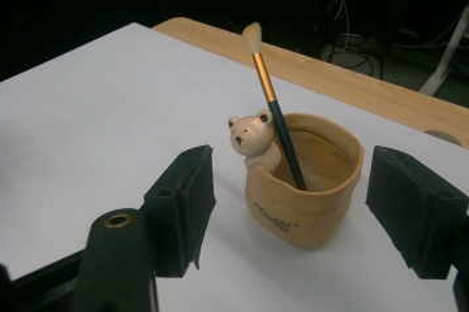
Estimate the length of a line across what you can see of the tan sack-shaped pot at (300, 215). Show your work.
Actual size ≈ 9.1 cm
Edge pixels: (270, 230), (340, 127)
Size in pixels = √((340 − 270)² + (230 − 127)²) = 125 px
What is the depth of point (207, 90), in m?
0.372
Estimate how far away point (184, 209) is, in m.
0.073
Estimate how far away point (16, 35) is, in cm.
57.5
